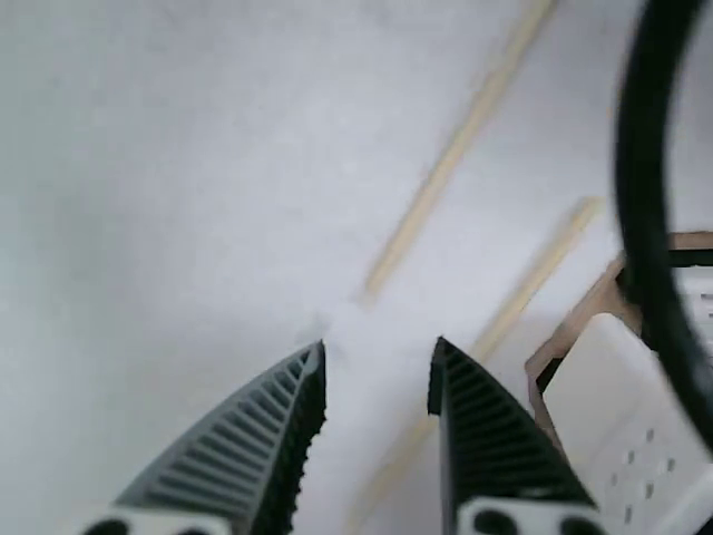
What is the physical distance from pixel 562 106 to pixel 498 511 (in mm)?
150

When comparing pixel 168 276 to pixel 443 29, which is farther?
pixel 168 276

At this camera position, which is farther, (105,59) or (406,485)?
(406,485)

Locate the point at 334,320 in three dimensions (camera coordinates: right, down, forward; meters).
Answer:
(-0.010, 0.023, 0.222)

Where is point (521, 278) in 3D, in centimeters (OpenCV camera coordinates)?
(6.6, 0.4, 20.4)

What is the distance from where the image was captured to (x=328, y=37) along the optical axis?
17.7 cm

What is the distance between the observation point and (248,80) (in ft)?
0.606

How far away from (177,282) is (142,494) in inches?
5.91

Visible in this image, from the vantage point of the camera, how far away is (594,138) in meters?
0.182

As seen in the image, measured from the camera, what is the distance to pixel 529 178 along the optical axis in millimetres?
189

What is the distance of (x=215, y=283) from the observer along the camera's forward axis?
21.9 centimetres

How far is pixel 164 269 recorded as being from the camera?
0.219m

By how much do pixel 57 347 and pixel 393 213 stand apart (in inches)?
6.81

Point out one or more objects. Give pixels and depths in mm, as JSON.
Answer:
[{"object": "chopstick", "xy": [442, 172], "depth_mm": 191}]

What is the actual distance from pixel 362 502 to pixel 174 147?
19.5 centimetres

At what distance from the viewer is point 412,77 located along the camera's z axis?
18.0 cm

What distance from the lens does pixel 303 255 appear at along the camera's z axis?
21.0cm
